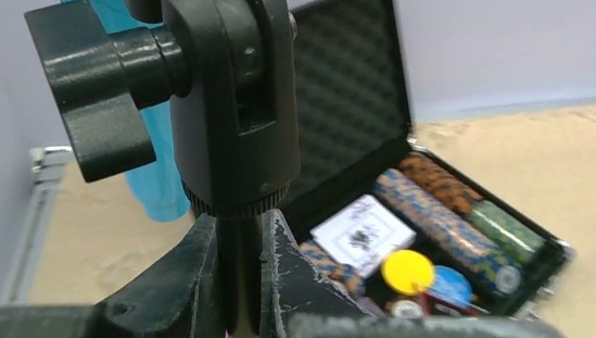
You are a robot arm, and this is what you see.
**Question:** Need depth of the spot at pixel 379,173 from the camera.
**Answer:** 56.8 cm.

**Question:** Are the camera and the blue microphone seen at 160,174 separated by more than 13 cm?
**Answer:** Yes.

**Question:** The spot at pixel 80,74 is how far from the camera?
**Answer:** 7.2 cm.

